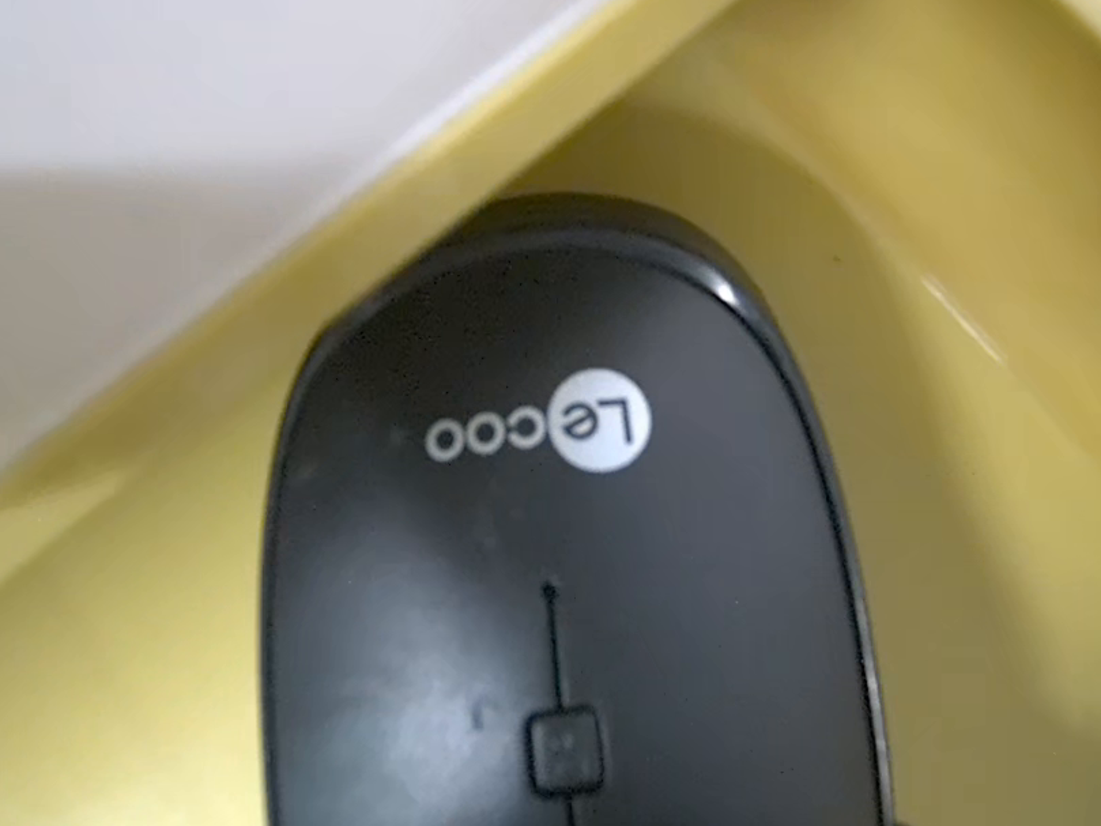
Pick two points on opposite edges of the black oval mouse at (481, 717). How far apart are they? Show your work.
True span ≈ 5.1 cm
Edge pixels: (266, 731), (874, 694)
Span in pixels = √((874 − 266)² + (731 − 694)²) = 609 px
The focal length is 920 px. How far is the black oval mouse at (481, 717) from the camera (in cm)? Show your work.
Distance from the camera = focal length × true span ÷ span in pixels = 920 × 5.1 ÷ 609 = 7.7 cm
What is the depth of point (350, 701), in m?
0.08
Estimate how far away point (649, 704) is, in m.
0.07
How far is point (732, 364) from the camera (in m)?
0.08
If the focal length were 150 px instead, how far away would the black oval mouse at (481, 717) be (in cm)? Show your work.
Distance from the camera = focal length × true span ÷ span in pixels = 150 × 5.1 ÷ 609 = 1.3 cm
